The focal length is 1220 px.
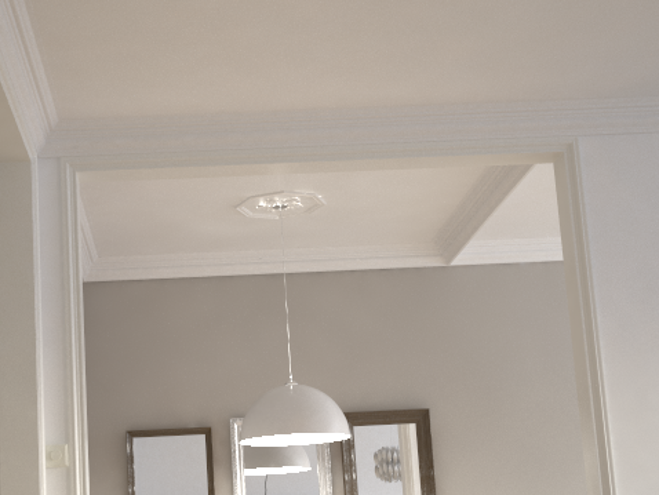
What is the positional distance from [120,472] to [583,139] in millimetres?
3120

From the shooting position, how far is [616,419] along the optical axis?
4794mm

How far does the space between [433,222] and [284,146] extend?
1.88 metres

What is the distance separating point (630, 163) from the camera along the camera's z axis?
16.6ft

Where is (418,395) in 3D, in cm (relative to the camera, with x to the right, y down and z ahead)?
(50, 83, 690)

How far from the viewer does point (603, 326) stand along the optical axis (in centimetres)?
489

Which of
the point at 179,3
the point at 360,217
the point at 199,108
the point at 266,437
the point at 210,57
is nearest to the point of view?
the point at 179,3

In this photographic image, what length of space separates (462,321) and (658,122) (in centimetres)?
222

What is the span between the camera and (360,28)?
13.7 ft

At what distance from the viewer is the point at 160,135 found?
4840 mm

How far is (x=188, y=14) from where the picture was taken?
156 inches

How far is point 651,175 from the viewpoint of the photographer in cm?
507

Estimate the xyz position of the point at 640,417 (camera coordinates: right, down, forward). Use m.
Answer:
(1.20, 0.66, 4.81)

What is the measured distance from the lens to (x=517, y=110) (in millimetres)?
4996

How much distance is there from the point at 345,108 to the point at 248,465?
8.39ft

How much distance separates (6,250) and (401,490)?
304 centimetres

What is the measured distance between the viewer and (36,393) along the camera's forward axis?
4.43 meters

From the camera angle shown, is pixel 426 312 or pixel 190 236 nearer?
pixel 190 236

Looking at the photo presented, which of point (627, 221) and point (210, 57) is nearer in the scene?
point (210, 57)

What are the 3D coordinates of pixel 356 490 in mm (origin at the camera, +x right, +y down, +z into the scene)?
(150, 1339, 6710)

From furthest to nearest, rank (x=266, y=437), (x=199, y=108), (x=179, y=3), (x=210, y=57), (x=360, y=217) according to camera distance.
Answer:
1. (x=360, y=217)
2. (x=266, y=437)
3. (x=199, y=108)
4. (x=210, y=57)
5. (x=179, y=3)

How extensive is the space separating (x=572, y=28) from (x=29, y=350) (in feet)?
7.35

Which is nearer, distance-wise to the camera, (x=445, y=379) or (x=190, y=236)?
(x=190, y=236)
